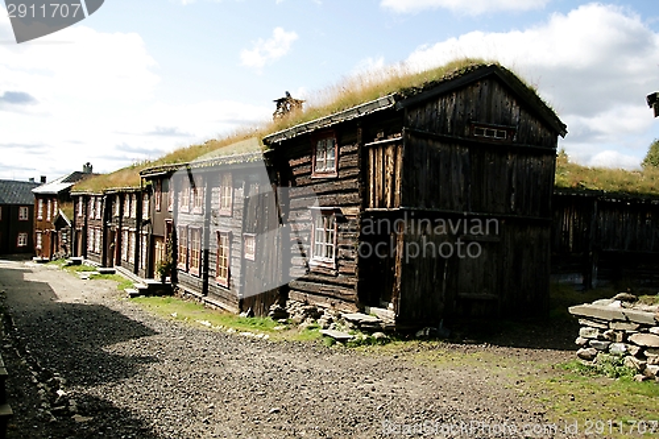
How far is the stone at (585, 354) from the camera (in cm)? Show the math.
Edges: (576, 353), (597, 353)
Physical size ≈ 36.9 cm
Apparent size = 597 − 576 = 21 px
Focal length ≈ 540 px
Distance from the camera = focal length × physical size ÷ apparent size = 540 × 36.9 ÷ 21 = 948.9 cm
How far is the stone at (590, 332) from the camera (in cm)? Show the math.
Edges: (579, 330), (599, 333)
Physical size ≈ 36.8 cm
Apparent size = √((599 − 579)² + (333 − 330)²) = 20 px
Distance from the camera = focal length × physical size ÷ apparent size = 540 × 36.8 ÷ 20 = 993.6 cm
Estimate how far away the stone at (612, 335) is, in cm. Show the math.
Edges: (602, 334), (625, 337)
Physical size ≈ 39.3 cm
Apparent size = √((625 − 602)² + (337 − 334)²) = 23 px
Distance from the camera = focal length × physical size ÷ apparent size = 540 × 39.3 ÷ 23 = 922.7 cm
